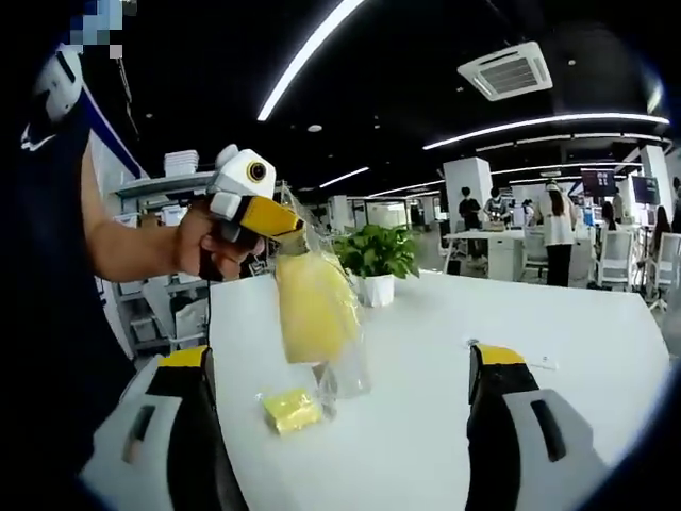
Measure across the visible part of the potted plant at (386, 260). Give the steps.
Real size ≈ 25.2 cm
Opposite edges: (354, 274), (415, 249)
Apparent size = √((415 - 354)² + (274 - 249)²) = 66 px
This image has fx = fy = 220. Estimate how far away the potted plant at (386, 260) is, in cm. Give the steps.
Depth = focal length · real size / apparent size = 220 · 25.2 / 66 = 84.0 cm
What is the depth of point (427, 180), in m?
5.770
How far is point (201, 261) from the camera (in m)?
0.234
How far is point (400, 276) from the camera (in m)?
0.803
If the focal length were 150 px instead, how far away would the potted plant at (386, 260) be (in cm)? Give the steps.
Depth = focal length · real size / apparent size = 150 · 25.2 / 66 = 57.3 cm
